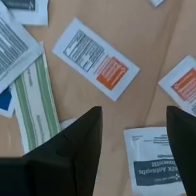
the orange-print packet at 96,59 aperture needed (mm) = 31
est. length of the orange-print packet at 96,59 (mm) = 63
